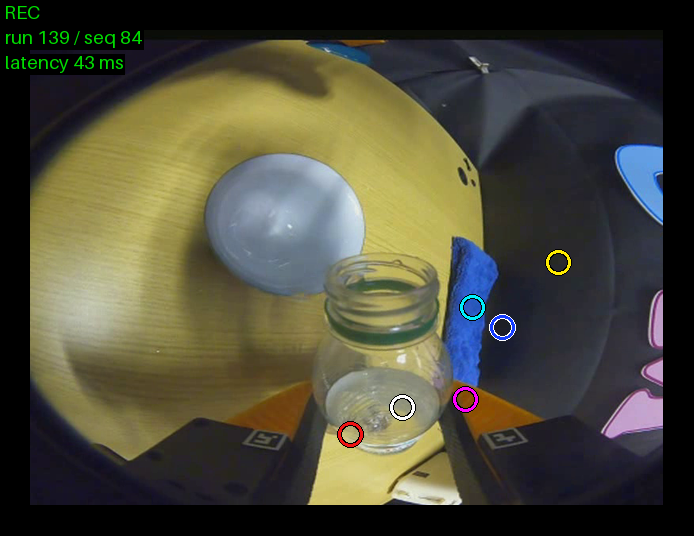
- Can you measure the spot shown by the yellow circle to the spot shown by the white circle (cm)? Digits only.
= 43.2
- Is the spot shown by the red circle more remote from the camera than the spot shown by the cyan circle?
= no
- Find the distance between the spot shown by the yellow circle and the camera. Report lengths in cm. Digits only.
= 33.2
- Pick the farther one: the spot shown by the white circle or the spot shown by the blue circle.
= spot shown by the blue circle
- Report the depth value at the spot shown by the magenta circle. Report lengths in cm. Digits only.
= 9.6
